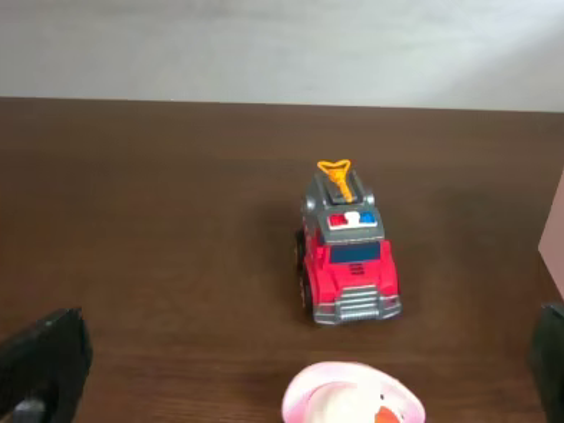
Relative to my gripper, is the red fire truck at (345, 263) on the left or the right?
Right for the red fire truck at (345, 263).
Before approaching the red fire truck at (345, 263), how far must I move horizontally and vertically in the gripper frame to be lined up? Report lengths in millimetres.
Shift 21 mm to the right and 114 mm down.
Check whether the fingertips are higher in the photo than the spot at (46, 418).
Yes.
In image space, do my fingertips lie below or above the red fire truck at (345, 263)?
The fingertips appear below the red fire truck at (345, 263) in the 2D image.
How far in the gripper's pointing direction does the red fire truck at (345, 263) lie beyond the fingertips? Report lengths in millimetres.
About 169 mm.
